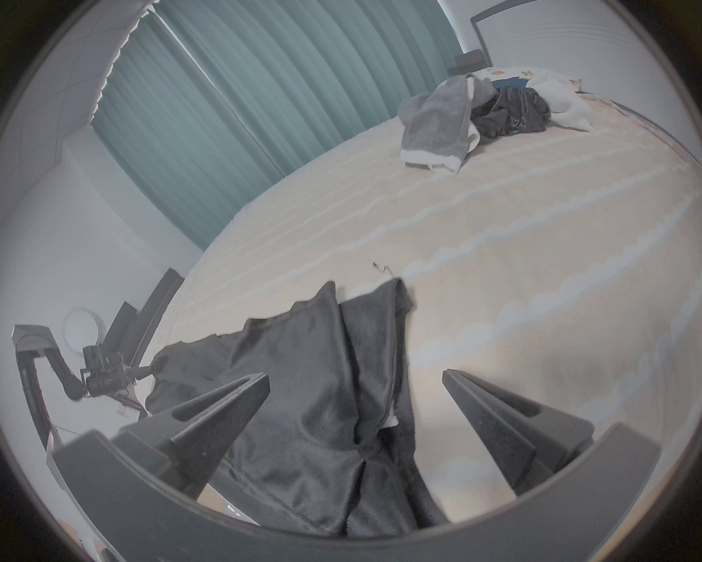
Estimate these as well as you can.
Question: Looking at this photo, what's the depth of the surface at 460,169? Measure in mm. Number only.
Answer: 234

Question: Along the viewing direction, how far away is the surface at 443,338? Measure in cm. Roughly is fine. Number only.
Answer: 12

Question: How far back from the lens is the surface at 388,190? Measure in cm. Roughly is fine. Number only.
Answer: 29

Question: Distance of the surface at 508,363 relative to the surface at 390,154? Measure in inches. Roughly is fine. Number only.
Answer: 19

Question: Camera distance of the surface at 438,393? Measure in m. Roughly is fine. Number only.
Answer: 0.10

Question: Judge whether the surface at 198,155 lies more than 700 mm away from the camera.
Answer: yes

